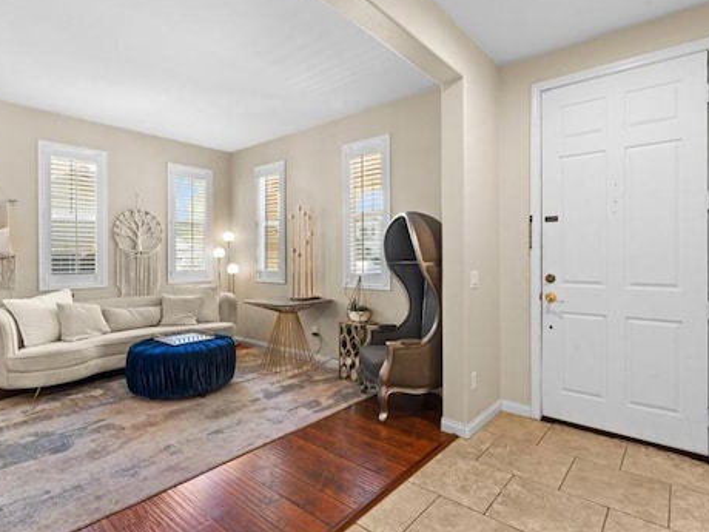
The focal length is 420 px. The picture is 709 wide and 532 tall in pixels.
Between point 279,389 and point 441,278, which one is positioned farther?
point 279,389

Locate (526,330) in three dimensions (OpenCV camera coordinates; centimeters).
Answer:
(130, 49, 322)

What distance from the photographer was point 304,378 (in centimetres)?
424

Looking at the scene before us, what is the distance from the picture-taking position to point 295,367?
4.61 metres

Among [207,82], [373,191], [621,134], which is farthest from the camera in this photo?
[373,191]

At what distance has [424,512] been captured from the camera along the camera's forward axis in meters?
2.08

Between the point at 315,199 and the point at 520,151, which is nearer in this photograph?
the point at 520,151

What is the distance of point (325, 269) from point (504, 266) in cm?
218

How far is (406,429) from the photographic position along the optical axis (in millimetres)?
3043

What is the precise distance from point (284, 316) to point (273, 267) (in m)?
0.94

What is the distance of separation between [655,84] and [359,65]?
2070 mm

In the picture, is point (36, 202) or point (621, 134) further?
point (36, 202)

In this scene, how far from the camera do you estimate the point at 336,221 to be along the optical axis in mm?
4763

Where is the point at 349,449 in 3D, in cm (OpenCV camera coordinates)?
(-4, 118, 273)

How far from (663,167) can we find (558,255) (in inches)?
32.1

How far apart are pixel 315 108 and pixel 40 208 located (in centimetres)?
306

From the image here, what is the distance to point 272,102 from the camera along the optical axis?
13.6 ft

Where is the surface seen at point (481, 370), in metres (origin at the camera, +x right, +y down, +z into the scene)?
(0.93, 0.77, 3.11)

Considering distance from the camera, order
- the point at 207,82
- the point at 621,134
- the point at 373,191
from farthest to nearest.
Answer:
the point at 373,191, the point at 207,82, the point at 621,134

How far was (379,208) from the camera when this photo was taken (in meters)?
4.37

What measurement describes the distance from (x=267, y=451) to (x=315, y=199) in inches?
119

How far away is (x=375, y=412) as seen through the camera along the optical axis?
132 inches

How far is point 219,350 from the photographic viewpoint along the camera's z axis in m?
3.82
